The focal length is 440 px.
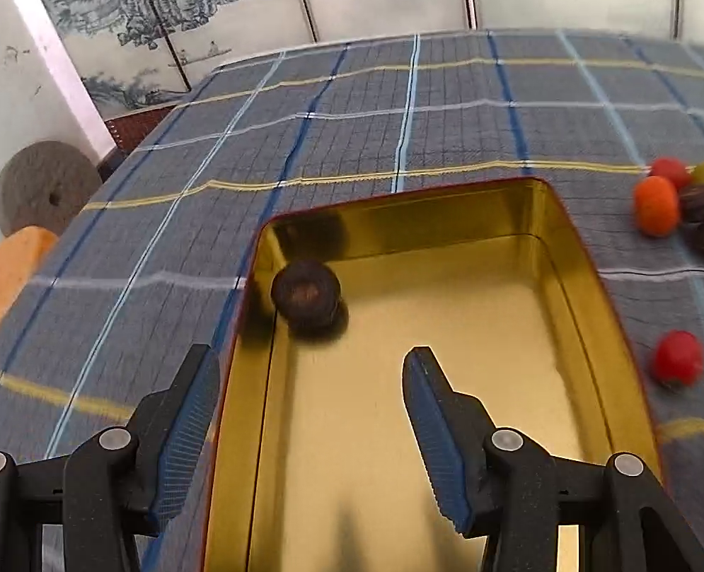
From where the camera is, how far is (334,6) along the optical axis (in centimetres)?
97.0

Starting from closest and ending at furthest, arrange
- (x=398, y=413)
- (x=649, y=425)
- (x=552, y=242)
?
(x=649, y=425) → (x=398, y=413) → (x=552, y=242)

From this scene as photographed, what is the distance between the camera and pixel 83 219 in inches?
15.99

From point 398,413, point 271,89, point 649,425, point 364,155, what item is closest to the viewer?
point 649,425

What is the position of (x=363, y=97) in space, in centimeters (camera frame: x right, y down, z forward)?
(1.5, -20.6, 44.6)

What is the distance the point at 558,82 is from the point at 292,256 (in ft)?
1.161

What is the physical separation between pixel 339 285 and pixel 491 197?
0.359 ft

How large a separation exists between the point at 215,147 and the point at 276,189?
5.12 inches

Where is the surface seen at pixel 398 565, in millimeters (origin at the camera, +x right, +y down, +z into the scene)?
(24, 128, 168)

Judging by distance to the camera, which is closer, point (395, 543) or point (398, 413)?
point (395, 543)

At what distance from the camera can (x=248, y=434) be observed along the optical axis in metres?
0.198

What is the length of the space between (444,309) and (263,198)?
0.621 ft

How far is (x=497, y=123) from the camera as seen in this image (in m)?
0.367

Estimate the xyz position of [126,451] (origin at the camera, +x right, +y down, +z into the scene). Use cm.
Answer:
(-4.1, 3.2, 6.9)

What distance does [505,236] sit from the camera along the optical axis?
27.4 centimetres

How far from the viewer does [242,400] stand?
0.646 ft

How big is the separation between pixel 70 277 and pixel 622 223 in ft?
1.515

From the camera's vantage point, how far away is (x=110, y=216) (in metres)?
0.397

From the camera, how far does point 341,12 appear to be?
97.4cm

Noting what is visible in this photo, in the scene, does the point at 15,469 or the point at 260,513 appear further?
the point at 260,513

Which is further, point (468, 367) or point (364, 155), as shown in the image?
point (364, 155)

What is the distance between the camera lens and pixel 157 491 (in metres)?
0.066

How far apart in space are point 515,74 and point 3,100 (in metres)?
1.643
